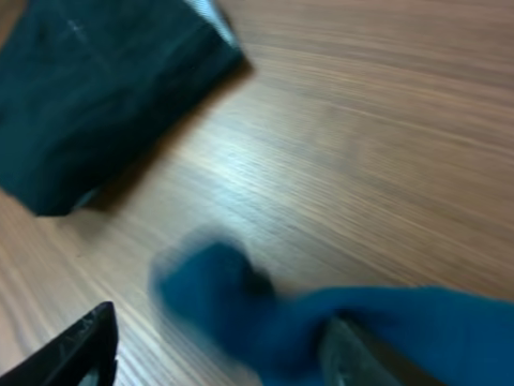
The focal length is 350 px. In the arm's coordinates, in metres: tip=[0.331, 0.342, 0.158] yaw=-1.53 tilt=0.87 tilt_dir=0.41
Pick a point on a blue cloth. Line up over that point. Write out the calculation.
Blue cloth: pixel (479, 341)
Where the gripper would land: (319, 324)
Error right in the picture ~ 0.090 m
Error up in the picture ~ -0.009 m
Picture right, in the arm's axes = (cos(yaw), sin(yaw)) = (cos(-1.53), sin(-1.53)) = (0.041, -0.999)
Picture up, in the arm's axes = (-sin(yaw), cos(yaw)) = (0.999, 0.041)
Move = error right * picture right + error up * picture up = 0.090 * (0.041, -0.999) + (-0.009) * (0.999, 0.041) = (-0.005, -0.090) m
Target = tip + move = (0.331, 0.342) + (-0.005, -0.090) = (0.326, 0.252) m
Length of the move = sqrt((-0.005)**2 + (-0.090)**2) = 0.090 m
Already lined up (within 0.02 m)? 0.090 >= 0.02, so no
